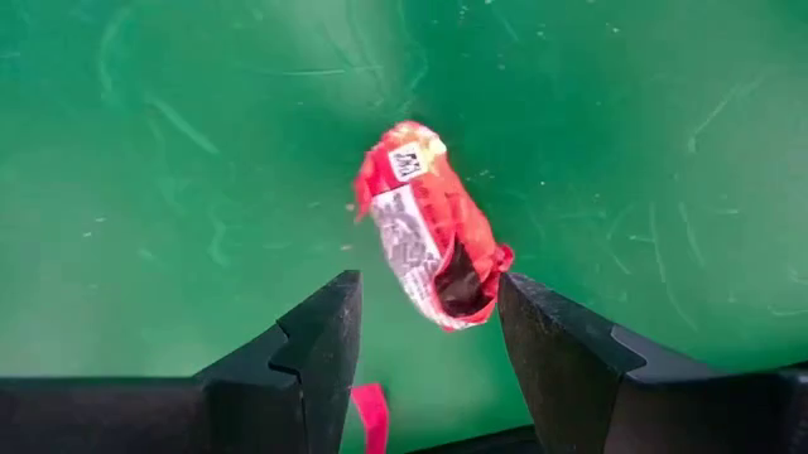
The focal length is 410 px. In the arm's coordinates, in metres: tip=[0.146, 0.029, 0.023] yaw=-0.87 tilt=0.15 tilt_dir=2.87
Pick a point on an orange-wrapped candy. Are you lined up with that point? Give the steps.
Orange-wrapped candy: at (447, 259)
Spot straight below the gripper: (444, 274)
Offset right in the image ≈ 0.000 m
Offset up in the image ≈ 0.005 m
Image right, in the arm's axes = (cos(yaw), sin(yaw)) = (cos(-0.87), sin(-0.87)) = (0.645, -0.764)
Image up, in the arm's axes = (-sin(yaw), cos(yaw)) = (0.764, 0.645)
Move = offset right × image right + offset up × image up = 0.000 × (0.645, -0.764) + 0.005 × (0.764, 0.645) = (0.004, 0.003) m
Target = tip + move = (0.146, 0.029) + (0.004, 0.003) = (0.150, 0.032) m
Distance to move = √(0.004² + 0.003²) = 0.005 m
Lined up (within 0.02 m)? 0.005 < 0.02, so yes
